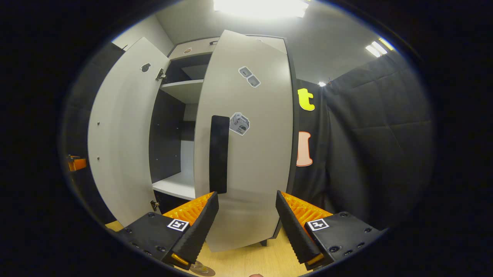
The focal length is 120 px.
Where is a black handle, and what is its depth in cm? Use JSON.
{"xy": [218, 154], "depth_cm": 29.7}
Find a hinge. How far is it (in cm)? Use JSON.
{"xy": [160, 74], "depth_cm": 33.7}
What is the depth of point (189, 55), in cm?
36.4
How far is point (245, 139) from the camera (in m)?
0.325
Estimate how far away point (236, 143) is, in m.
0.323
